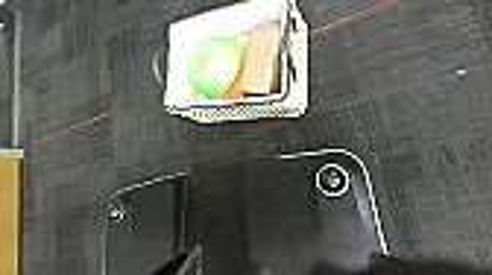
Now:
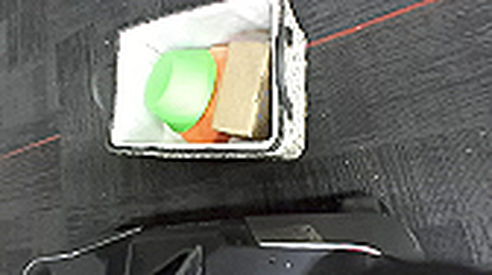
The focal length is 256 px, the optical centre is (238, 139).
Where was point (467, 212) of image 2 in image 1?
[419, 144]
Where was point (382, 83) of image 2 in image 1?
[362, 58]
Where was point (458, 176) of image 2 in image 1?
[414, 120]
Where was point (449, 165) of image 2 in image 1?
[408, 112]
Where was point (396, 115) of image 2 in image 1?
[372, 80]
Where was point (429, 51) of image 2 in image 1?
[394, 34]
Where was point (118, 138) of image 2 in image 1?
[170, 102]
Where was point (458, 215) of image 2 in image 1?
[413, 146]
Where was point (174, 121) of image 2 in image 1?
[209, 89]
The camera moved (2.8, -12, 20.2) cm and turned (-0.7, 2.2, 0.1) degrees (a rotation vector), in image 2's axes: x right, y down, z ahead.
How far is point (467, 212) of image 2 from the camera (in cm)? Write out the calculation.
In image 1: (419, 144)
Lens distortion: small
With the camera's turn undone = (419, 144) rotated by (0.7, -2.2, -0.1) degrees = (405, 140)
Disparity in y = 140 - 212 = -72 px
Pixels from centre = 140 - 139 = 1 px
Depth = (focal length · move down - pixels from centre · move ahead) / disparity = (256 · (-12) - 1 · 20.2) / (-72) = (-3072 - 20.2) / (-72) = -3092.2 / (-72) = 42.9 cm
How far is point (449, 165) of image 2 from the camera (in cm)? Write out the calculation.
In image 1: (408, 112)
Lens distortion: small
With the camera's turn undone = (408, 112) rotated by (0.7, -2.2, -0.1) degrees = (394, 109)
Disparity in y = 109 - 165 = -56 px
Pixels from centre = 109 - 139 = -30 px
Depth = (focal length · move down - pixels from centre · move ahead) / disparity = (256 · (-12) - (-30) · 20.2) / (-56) = (-3072 - (-606)) / (-56) = -2466 / (-56) = 44.0 cm
